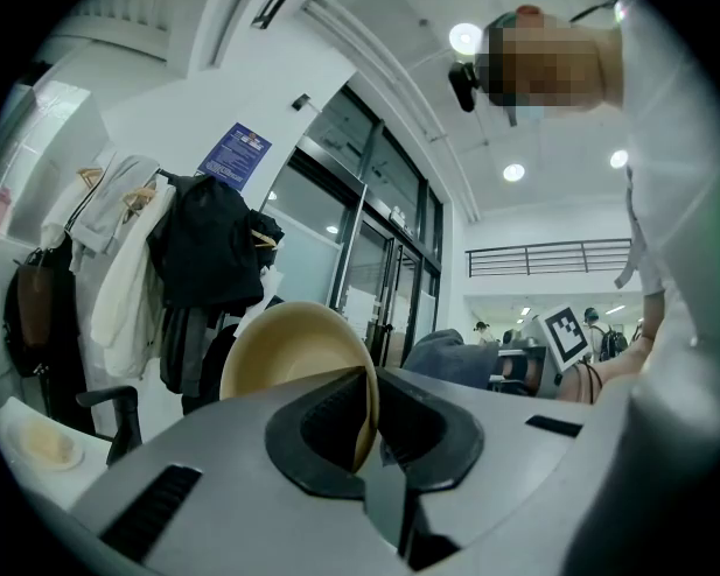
Given the spot at x=398, y=351 and the spot at x=467, y=152, the farther one from the lens is the spot at x=467, y=152.
Between the spot at x=498, y=156 and the spot at x=385, y=317, the one lying at greater depth is the spot at x=498, y=156.
Of the spot at x=503, y=321 and the spot at x=517, y=287, the more remote from the camera is the spot at x=503, y=321.
From the lens, the spot at x=219, y=226 is about 1.7 ft away.
The distance of the spot at x=467, y=152 from the spot at x=498, y=156 is about 2.4 ft.
The spot at x=398, y=351 and the spot at x=517, y=287 sit about 10.7 ft from each other.
The distance separating the spot at x=385, y=317 and the spot at x=219, y=226 is roughly 6.6 ft.
